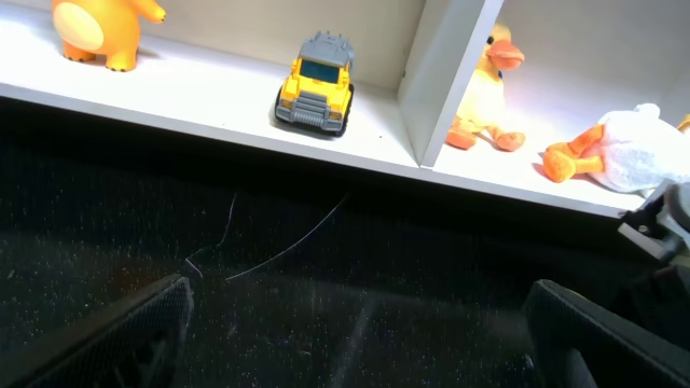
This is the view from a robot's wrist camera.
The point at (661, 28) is 0.139 m above the shelf.
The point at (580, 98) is 0.053 m above the shelf.
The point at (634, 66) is 0.100 m above the shelf.
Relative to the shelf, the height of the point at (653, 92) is 0.077 m.
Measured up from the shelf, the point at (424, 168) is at 0.000 m.
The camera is 0.141 m above the shelf.
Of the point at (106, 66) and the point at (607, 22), the point at (106, 66) is lower.
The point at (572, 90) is 0.060 m above the shelf.
